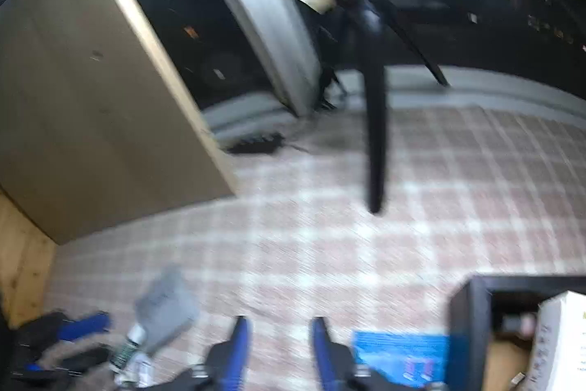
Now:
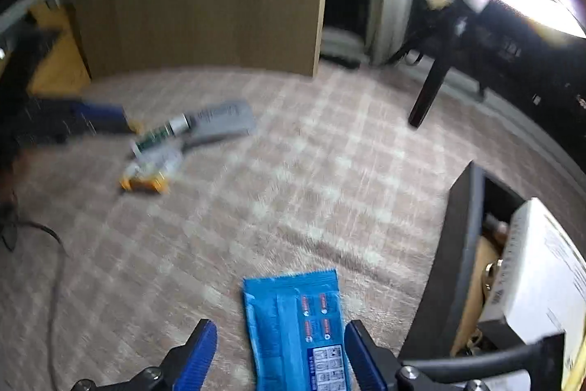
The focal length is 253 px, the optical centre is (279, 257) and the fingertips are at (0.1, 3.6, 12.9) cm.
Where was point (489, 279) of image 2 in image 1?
out of view
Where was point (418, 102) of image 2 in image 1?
[370, 164]
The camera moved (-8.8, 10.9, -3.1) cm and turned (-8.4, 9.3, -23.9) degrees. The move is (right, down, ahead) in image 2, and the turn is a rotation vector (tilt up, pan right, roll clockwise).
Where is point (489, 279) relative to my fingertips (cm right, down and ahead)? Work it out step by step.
Match in image 1: out of view, so can't triangulate
Depth: about 15.5 cm
Right of the camera: about 17.4 cm
Down from the camera: about 1.8 cm
From the fingertips = (right, down, depth) - fingertips = (17.4, 1.8, 15.5) - (0.1, 3.6, 12.9) = (17.3, -1.8, 2.6) cm
Between the fingers? no
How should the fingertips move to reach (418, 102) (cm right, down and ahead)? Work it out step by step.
Match in image 1: (370, 164)
Lens distortion: too large to triangulate
Depth: about 20.2 cm
Right of the camera: about 14.8 cm
Down from the camera: about -16.6 cm
From the fingertips = (right, down, depth) - fingertips = (14.8, -16.6, 20.2) - (0.1, 3.6, 12.9) = (14.7, -20.2, 7.3) cm
Between the fingers? no
